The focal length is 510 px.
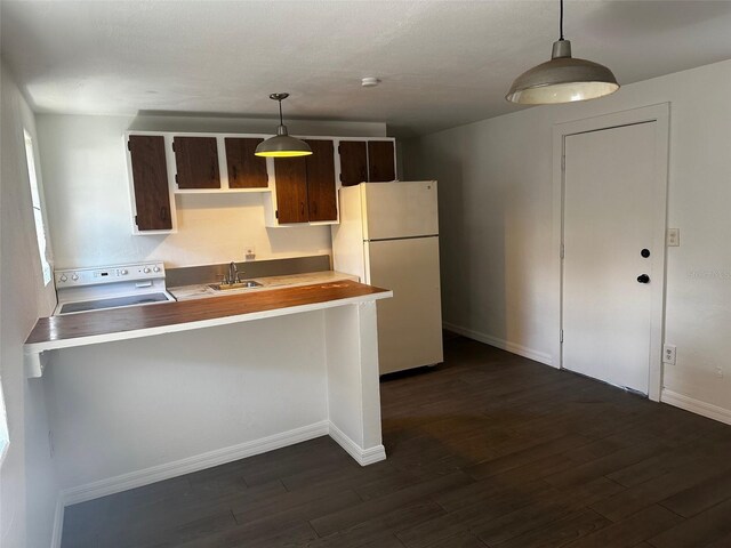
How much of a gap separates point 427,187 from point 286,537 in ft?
9.58

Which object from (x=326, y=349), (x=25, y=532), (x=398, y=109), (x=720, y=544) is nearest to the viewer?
(x=25, y=532)

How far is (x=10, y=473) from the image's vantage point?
1611mm

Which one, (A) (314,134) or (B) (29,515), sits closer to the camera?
(B) (29,515)

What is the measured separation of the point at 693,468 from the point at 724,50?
2.29 metres

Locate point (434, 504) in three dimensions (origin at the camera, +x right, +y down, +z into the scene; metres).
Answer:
(0.34, 1.15, 2.54)

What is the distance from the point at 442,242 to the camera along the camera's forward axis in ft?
18.8

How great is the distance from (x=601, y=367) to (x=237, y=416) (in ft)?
9.21

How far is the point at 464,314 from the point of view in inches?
217

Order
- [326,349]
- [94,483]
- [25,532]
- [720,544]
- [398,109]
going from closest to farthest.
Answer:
[25,532] → [720,544] → [94,483] → [326,349] → [398,109]

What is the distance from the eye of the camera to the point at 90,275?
385cm

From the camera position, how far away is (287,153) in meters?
3.32

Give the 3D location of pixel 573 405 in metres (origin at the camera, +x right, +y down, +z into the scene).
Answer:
(1.48, 0.94, 3.62)

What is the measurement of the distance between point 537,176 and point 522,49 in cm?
190

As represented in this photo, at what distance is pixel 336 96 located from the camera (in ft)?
11.7

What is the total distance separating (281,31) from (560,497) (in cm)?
257

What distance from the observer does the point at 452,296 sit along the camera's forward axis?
5664mm

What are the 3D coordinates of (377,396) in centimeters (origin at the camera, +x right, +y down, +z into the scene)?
(7, 71, 295)

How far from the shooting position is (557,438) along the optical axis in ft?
10.3

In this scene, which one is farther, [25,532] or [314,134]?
[314,134]

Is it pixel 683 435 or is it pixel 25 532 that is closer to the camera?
pixel 25 532

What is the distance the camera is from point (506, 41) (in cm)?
248

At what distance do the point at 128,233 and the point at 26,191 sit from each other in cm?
137
